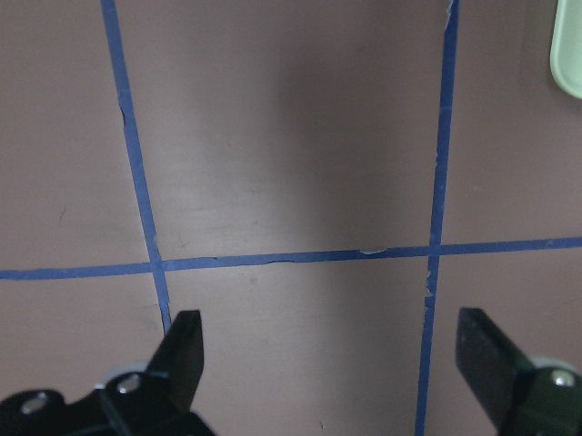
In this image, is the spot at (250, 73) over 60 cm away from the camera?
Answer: No.
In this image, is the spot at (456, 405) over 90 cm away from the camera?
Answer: No.
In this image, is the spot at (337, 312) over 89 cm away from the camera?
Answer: No.
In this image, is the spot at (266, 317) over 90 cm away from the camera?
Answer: No.
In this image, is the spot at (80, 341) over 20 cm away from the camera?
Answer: Yes.
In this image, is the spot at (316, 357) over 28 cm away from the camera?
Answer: Yes.
